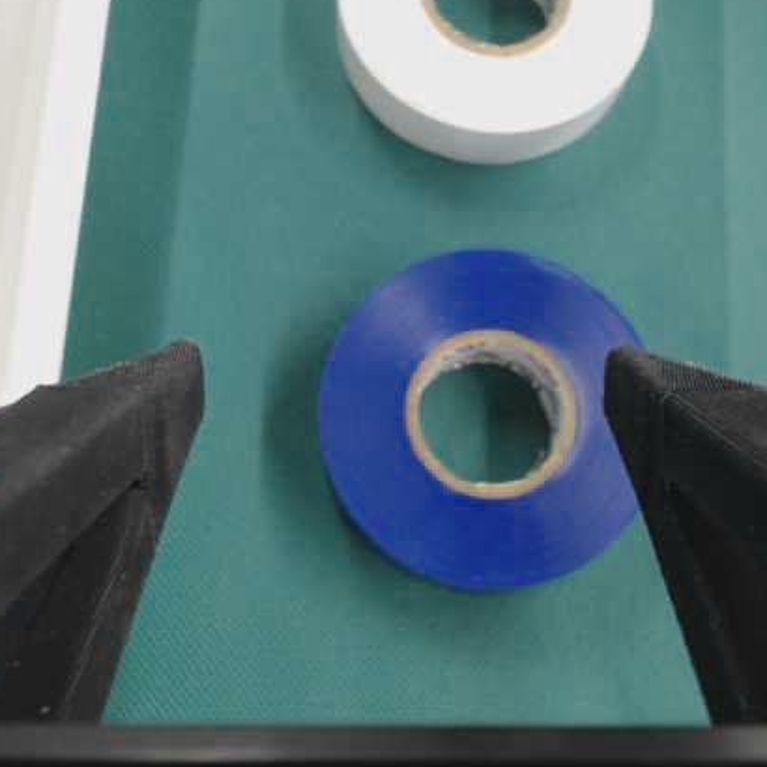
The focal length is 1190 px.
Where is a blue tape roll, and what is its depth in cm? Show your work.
Location: (504, 307)
Edge pixels: (477, 590), (481, 251)
Size in pixels = √((481 − 477)² + (590 − 251)²) = 339 px
Physical size ≈ 7.4 cm
Depth = focal length × physical size / size in pixels = 1190 × 7.4 / 339 = 26.0 cm
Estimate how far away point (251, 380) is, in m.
0.274
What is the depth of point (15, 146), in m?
0.284
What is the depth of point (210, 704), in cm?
25.3
